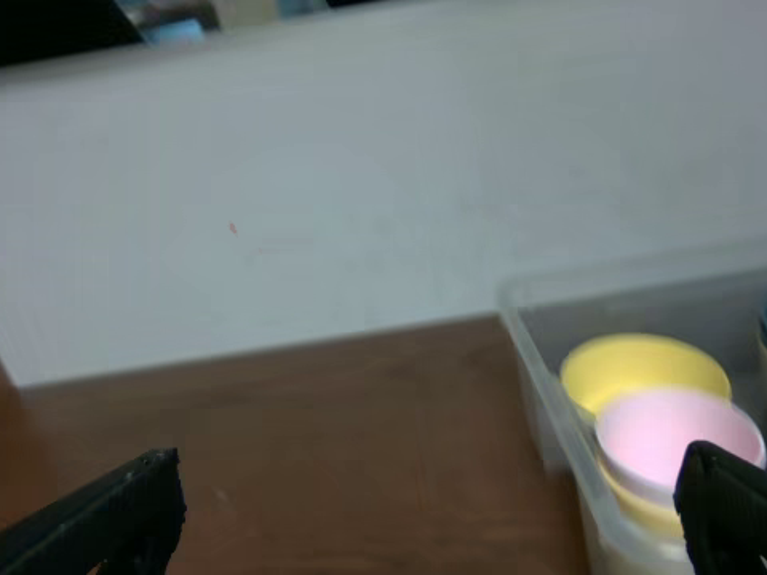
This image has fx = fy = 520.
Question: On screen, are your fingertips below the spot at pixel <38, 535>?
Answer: No.

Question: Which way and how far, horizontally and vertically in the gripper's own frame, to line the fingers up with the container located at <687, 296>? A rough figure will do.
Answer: 23 centimetres right / 13 centimetres down.

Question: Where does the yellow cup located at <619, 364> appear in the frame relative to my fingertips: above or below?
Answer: Above.

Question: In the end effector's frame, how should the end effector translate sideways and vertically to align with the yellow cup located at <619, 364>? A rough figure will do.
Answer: 17 centimetres right / 19 centimetres down.

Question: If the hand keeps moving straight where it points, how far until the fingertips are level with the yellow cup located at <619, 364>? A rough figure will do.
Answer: 30 centimetres.

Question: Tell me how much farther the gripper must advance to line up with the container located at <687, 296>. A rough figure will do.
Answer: 32 centimetres.

